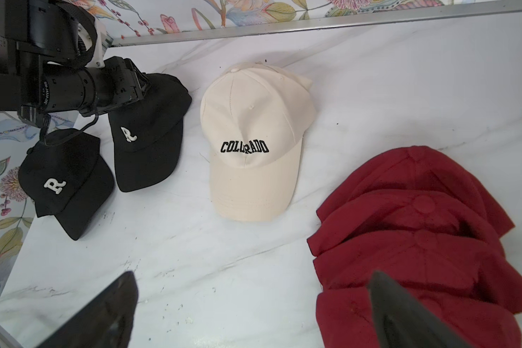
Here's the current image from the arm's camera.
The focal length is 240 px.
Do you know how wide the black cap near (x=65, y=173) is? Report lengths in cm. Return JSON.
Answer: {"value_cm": 20.3}
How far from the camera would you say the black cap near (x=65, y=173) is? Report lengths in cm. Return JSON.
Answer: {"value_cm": 50.6}
